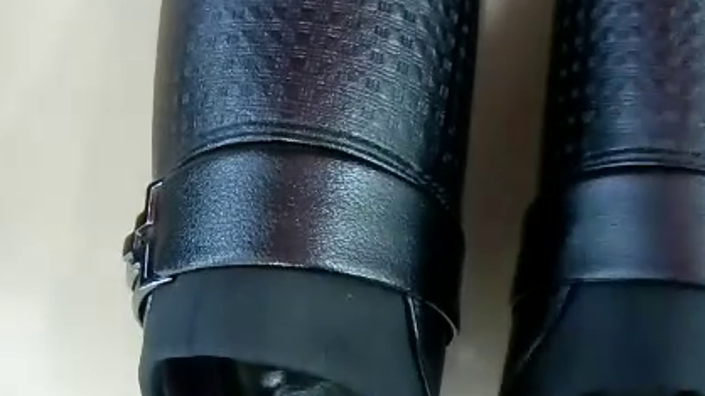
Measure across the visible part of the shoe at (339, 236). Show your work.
Actual size ≈ 7.1 cm
Endpoints: (138, 224), (463, 244)
Apparent size = √((463 - 138)² + (244 - 224)²) = 326 px
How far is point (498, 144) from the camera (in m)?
0.185
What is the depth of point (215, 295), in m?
0.109
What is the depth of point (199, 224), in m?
0.113
